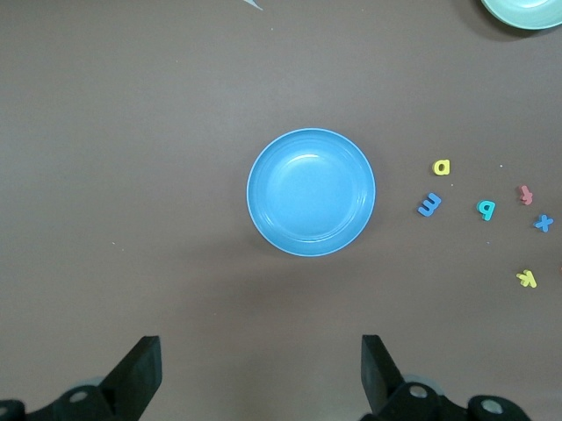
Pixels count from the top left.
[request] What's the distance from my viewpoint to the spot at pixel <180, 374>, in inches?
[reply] Somewhere near 23.1 inches.
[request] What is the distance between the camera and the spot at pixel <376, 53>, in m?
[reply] Its depth is about 0.512 metres.
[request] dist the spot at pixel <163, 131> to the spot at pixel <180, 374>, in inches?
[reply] 16.2 inches or so.
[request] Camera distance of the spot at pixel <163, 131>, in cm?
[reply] About 51.9 centimetres.
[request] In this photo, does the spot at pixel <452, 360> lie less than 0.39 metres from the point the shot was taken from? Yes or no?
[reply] no
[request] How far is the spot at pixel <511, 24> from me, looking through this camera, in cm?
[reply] Somewhere near 49.3 centimetres.
